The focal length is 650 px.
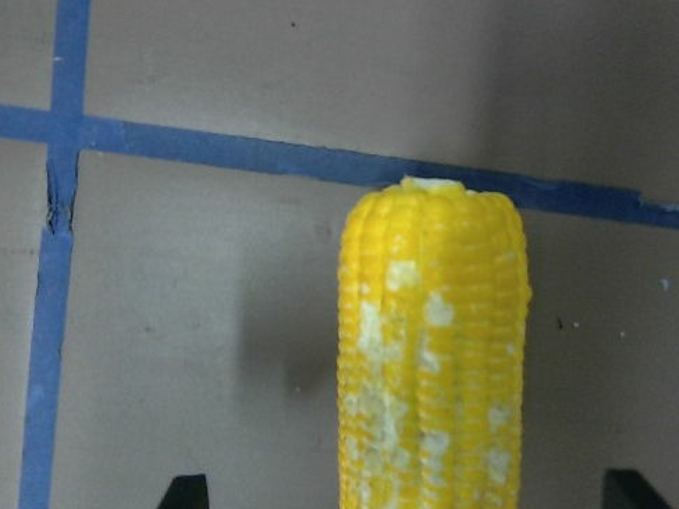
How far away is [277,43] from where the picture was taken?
192 millimetres

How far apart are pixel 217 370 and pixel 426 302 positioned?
8.3 centimetres

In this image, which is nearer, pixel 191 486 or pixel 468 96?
pixel 191 486

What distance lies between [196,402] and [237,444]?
19 millimetres

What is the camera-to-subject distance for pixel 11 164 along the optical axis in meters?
0.199

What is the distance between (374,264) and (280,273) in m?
0.051

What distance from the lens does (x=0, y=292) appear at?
20.4cm

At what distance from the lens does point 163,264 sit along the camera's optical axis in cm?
20.1

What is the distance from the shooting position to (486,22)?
0.189 metres

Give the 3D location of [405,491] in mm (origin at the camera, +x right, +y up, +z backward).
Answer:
(16, -58, -157)

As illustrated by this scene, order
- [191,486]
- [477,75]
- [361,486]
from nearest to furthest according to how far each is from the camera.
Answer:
[191,486], [361,486], [477,75]

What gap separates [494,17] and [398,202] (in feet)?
0.234

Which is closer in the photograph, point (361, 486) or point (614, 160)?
point (361, 486)

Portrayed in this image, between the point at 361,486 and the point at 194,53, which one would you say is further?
the point at 194,53

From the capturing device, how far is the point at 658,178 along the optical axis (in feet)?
0.631

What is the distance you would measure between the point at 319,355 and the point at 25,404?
0.313 feet

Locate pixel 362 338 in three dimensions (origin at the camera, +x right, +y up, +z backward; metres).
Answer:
(0.006, -0.021, -0.160)

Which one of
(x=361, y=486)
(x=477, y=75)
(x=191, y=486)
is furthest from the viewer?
(x=477, y=75)

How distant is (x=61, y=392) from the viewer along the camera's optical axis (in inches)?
8.14

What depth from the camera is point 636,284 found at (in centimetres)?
19.6

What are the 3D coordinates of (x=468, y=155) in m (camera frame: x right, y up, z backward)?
(0.039, 0.030, -0.194)

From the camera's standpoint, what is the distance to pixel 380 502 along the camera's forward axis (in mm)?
160

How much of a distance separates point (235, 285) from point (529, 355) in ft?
0.308
